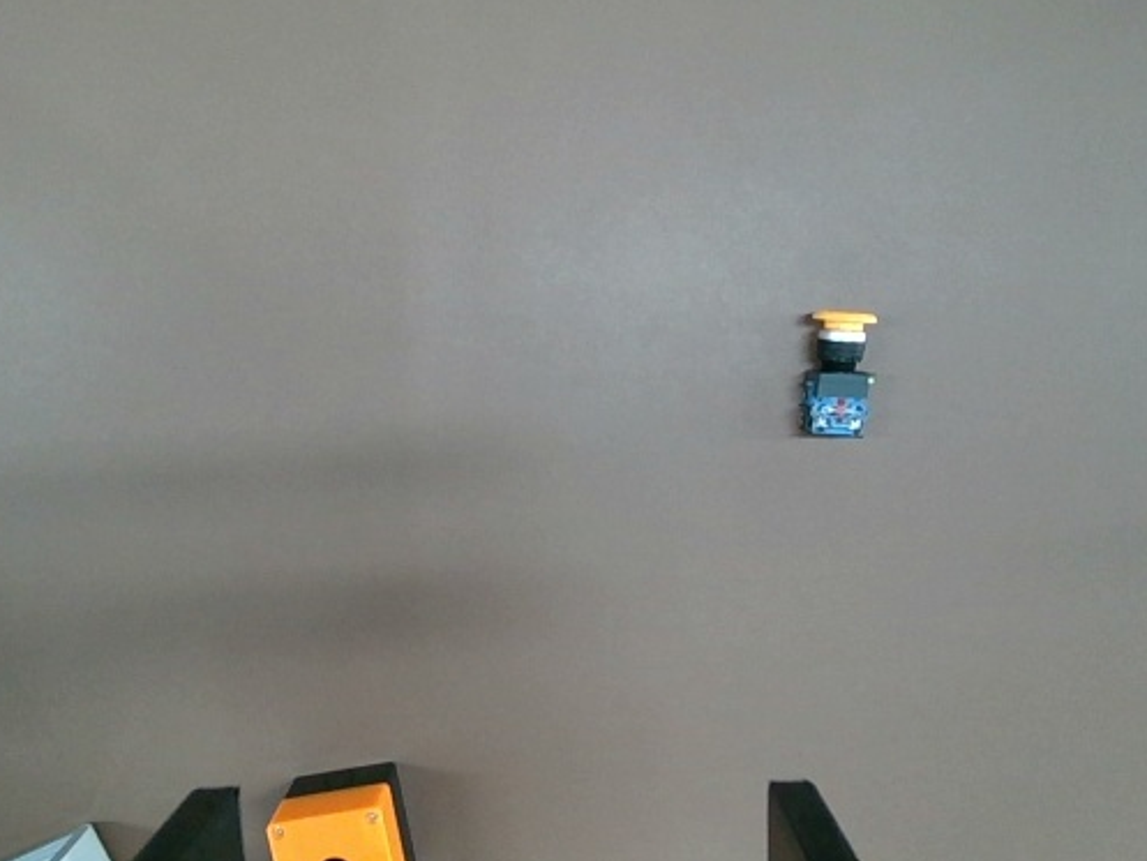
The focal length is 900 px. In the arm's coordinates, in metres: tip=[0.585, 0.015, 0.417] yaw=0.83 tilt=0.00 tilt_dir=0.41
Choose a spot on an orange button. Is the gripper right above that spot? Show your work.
Orange button: at (838, 372)
Going straight down, the gripper lands at: (539, 490)
Gap right in the picture ≈ 0.187 m
Gap up in the picture ≈ 0.074 m
Picture right, in the arm's axes = (cos(yaw), sin(yaw)) = (cos(0.83), sin(0.83)) = (0.675, 0.738)
Picture up, in the arm's axes = (-sin(yaw), cos(yaw)) = (-0.738, 0.675)
Move = gap right * picture right + gap up * picture up = 0.187 * (0.675, 0.738) + 0.074 * (-0.738, 0.675) = (0.072, 0.188) m
New position = tip + move = (0.585, 0.015) + (0.072, 0.188) = (0.657, 0.203) m
Distance to move = sqrt(0.072^2 + 0.188^2) = 0.201 m
Lined up (within 0.02 m)? 0.201 >= 0.02, so no
